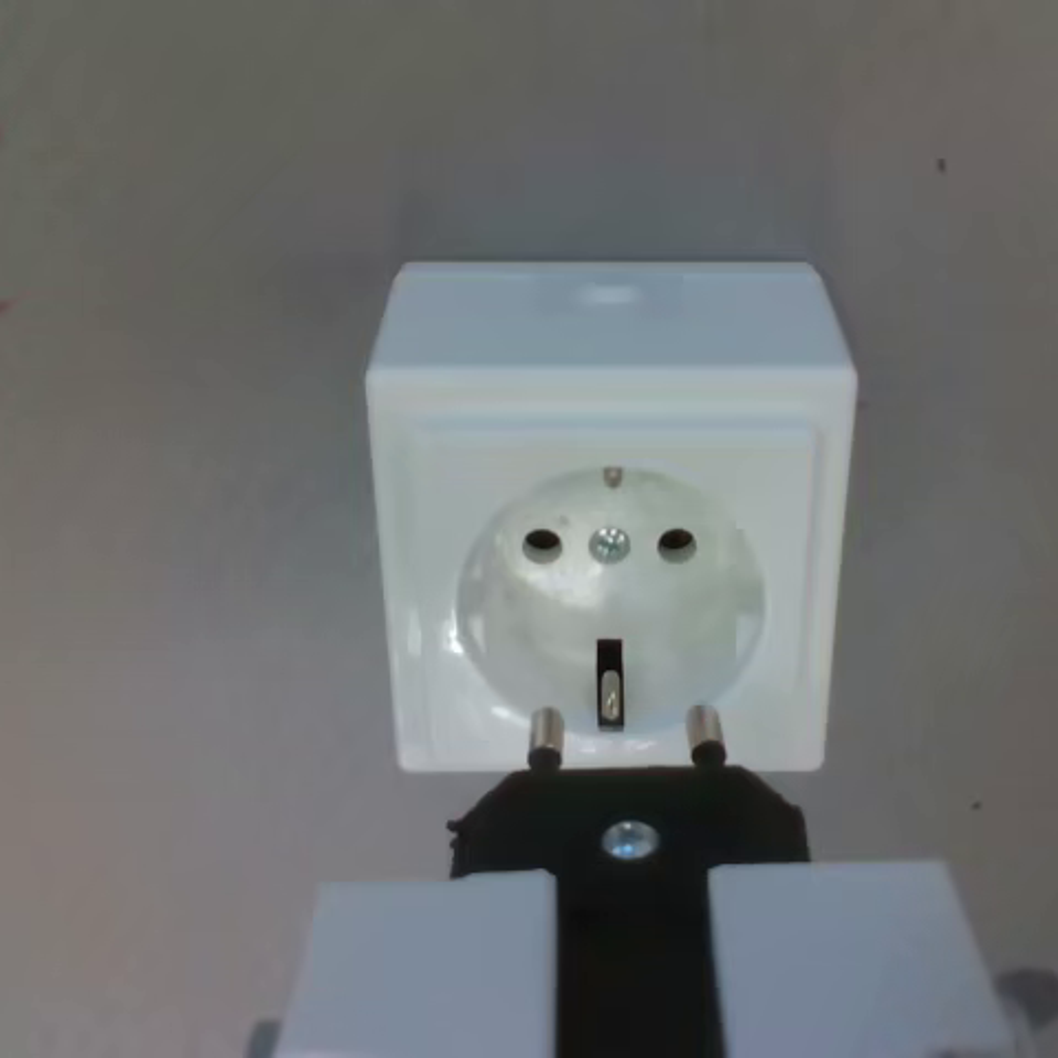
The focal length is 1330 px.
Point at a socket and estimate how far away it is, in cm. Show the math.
Pixel: (611, 441)
Edge pixels: (378, 517), (843, 517)
Apparent span = 843 - 378 = 465 px
Real span: about 5.9 cm
Distance from the camera = focal length * real span / apparent span = 1330 * 5.9 / 465 = 16.9 cm
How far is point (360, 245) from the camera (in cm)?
20.1
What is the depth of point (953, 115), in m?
0.194
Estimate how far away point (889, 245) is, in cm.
20.2
